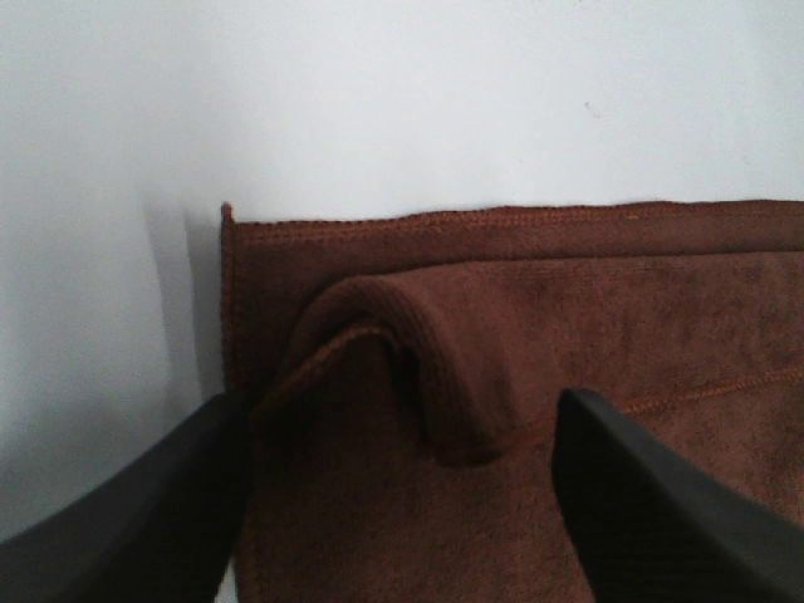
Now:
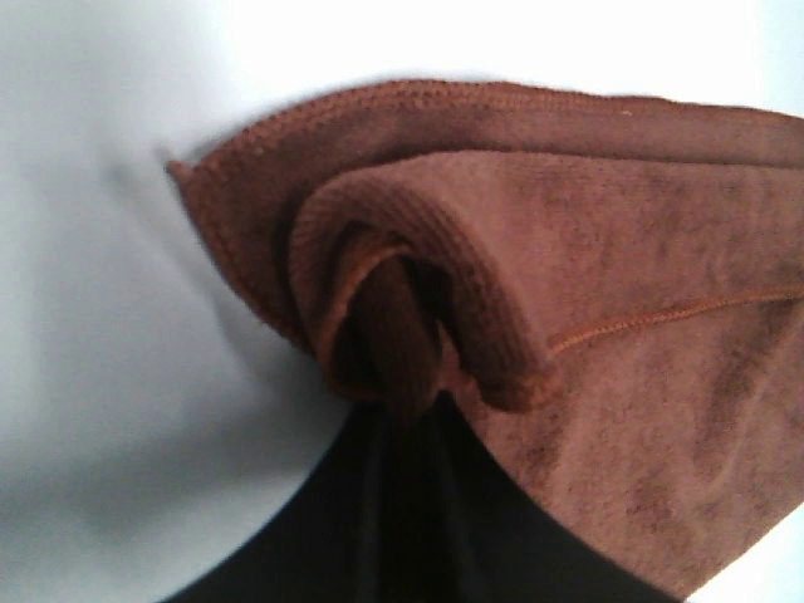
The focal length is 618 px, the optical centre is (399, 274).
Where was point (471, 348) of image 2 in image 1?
moved
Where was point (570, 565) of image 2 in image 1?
on the gripper
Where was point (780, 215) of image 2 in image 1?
out of view
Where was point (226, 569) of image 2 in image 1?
on the gripper
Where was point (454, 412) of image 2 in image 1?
on the gripper
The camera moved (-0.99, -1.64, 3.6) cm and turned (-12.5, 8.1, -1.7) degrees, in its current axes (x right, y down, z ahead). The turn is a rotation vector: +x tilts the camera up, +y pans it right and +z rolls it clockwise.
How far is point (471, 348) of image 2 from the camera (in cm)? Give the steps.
In image 1: it moved, so can't triangulate
Depth ≈ 11.1 cm
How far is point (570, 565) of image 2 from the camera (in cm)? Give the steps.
In image 1: it moves with the camera, so can't triangulate
Depth ≈ 6.5 cm
